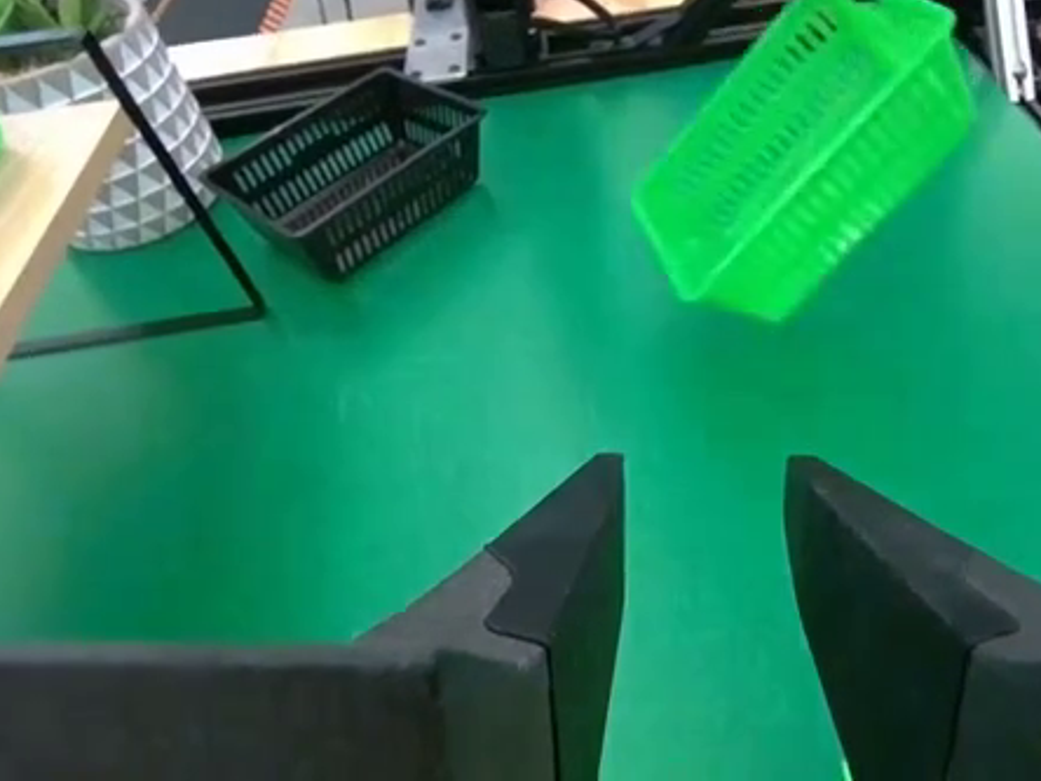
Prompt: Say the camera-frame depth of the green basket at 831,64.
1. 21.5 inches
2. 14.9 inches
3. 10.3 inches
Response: 2

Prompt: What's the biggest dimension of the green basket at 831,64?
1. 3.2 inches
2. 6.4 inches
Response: 2

